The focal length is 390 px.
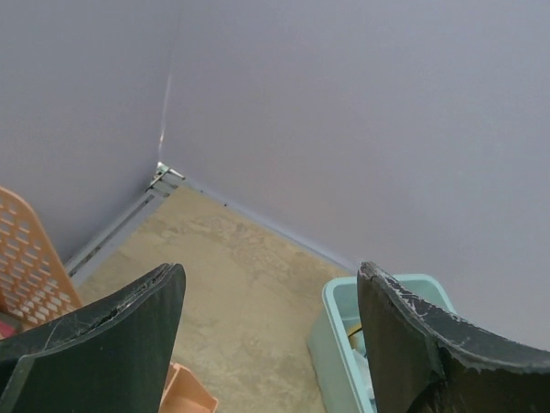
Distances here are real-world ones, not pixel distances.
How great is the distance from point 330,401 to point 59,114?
1.727ft

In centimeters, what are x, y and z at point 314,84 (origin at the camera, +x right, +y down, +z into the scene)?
(6.1, -18.7, 60.1)

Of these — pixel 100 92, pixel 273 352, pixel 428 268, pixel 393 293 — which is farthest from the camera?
pixel 428 268

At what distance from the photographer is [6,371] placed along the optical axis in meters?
0.056

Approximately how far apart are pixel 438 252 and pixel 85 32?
632mm

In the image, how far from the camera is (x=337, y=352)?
529 mm

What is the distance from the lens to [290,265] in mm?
745

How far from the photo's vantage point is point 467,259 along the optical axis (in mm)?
679

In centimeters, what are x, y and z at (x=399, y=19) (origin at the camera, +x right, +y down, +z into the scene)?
(16.3, -24.4, 50.5)

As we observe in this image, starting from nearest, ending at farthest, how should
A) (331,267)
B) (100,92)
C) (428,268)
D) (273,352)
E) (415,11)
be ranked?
(415,11) → (100,92) → (273,352) → (428,268) → (331,267)

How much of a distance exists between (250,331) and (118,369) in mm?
563

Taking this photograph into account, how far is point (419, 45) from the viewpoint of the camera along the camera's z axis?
0.513 meters

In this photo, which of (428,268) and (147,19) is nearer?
(147,19)

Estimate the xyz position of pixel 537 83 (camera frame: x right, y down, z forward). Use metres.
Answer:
(0.337, -0.157, 0.486)

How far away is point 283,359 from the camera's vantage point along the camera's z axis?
24.22 inches

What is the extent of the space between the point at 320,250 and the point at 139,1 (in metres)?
0.521

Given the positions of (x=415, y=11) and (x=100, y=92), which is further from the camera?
(x=100, y=92)

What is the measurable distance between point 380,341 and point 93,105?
538mm

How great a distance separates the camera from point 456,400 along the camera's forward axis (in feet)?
0.205

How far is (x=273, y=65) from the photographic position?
0.607m

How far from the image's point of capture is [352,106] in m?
0.597

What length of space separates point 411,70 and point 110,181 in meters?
0.509

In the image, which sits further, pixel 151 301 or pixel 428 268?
pixel 428 268
